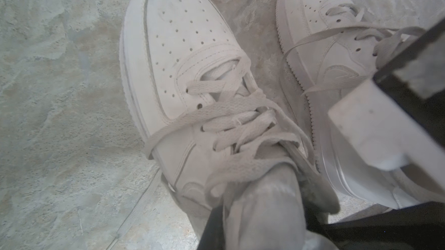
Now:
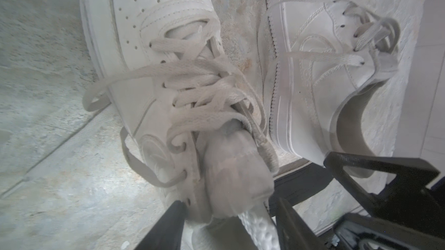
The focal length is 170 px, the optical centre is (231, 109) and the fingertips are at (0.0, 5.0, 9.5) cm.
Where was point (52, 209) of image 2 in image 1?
out of view
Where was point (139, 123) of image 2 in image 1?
[181, 171]
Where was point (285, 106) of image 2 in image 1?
[327, 141]
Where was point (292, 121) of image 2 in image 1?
[340, 158]
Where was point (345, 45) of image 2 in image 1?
[367, 66]
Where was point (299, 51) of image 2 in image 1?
[323, 84]
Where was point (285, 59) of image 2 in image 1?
[313, 94]
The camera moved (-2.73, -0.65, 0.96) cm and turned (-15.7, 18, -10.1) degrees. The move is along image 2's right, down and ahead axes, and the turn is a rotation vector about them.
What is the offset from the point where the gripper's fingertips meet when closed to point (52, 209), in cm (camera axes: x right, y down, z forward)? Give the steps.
Same point in image 1: out of view, so can't triangulate
Depth ≈ 14.5 cm
Right of the camera ≈ -15.3 cm
Down from the camera ≈ 8.0 cm
Offset = (right, down, depth) - fingertips = (-15.3, 8.0, 14.5) - (0.0, 5.0, 9.5) = (-15.3, 3.0, 5.0) cm
Would the fingertips close on that exact spot? no
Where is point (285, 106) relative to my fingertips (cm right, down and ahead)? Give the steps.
Same point in image 1: (327, 141)
Lens distortion: small
Without the rotation = (327, 141) rotated by (15.7, -18, 10.1) degrees = (262, 103)
Parallax in x = 262 - 285 = -23 px
Pixels from centre = 262 - 231 = 31 px
Depth = (focal length × move right - pixels from centre × move ahead) / parallax = (170 × (-2.73) - 31 × 0.96) / (-23) = (-464.1 - 29.76) / (-23) = -493.86 / (-23) = 21.5 cm
Right of the camera = (x - centre x) × depth / focal length = (285 - 231) × 21.5 / 170 = 6.8 cm
Down from the camera = (y - centre y) × depth / focal length = (106 - 109) × 21.5 / 170 = -0.4 cm
Offset = (right, down, depth) - fingertips = (6.8, -0.4, 21.5) - (0.0, 5.0, 9.5) = (6.8, -5.4, 12.0) cm
Would the fingertips close on that exact spot? no
